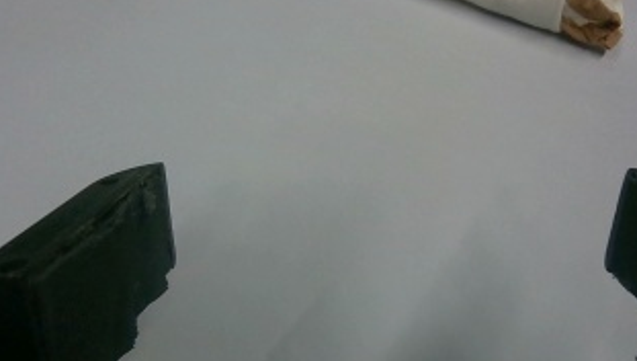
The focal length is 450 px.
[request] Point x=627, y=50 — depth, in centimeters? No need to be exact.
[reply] 22
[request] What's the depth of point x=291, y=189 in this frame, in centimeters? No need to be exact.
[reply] 16
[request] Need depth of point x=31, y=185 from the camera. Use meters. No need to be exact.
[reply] 0.16
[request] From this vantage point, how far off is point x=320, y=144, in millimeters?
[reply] 175
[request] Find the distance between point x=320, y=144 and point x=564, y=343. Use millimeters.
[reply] 106
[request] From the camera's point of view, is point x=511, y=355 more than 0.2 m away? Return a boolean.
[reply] False
